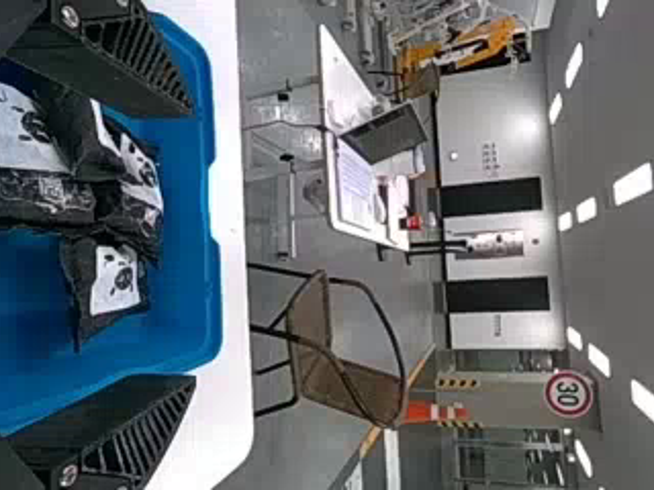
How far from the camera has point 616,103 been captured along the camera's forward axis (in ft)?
16.667

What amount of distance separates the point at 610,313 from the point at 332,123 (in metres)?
6.190

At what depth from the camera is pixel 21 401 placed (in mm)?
280

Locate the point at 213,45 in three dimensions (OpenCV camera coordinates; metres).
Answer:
(-0.156, -0.276, 0.622)

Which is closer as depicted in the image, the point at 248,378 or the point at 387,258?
the point at 248,378

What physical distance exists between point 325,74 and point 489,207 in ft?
26.156

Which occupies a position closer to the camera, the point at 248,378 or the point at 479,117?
the point at 248,378

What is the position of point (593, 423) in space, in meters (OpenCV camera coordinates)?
(4.355, 2.926, 6.912)

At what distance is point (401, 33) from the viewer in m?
5.372

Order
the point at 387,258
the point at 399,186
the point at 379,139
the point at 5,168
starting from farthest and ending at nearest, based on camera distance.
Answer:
the point at 387,258 > the point at 399,186 > the point at 379,139 > the point at 5,168

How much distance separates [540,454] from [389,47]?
8.284m

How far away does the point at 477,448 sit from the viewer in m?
9.060

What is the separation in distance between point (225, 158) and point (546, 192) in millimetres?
8794

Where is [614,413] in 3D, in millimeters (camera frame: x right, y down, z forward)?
(4065, 2392, 5969)

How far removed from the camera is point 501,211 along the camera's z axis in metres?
8.511

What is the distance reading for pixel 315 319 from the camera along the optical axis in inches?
70.49

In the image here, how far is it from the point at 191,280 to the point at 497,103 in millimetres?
8869

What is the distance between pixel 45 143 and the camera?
332mm

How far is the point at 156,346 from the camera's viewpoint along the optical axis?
431mm

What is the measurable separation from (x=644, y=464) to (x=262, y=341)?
521.4cm

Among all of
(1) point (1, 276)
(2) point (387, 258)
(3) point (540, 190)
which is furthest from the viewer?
(3) point (540, 190)

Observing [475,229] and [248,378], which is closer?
[248,378]

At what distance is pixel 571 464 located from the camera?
858.0cm
